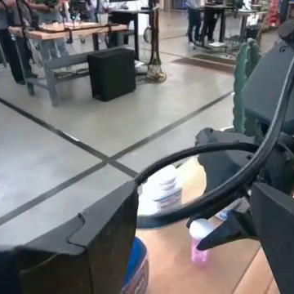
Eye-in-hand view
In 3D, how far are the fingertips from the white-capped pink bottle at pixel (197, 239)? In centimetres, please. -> 21.3
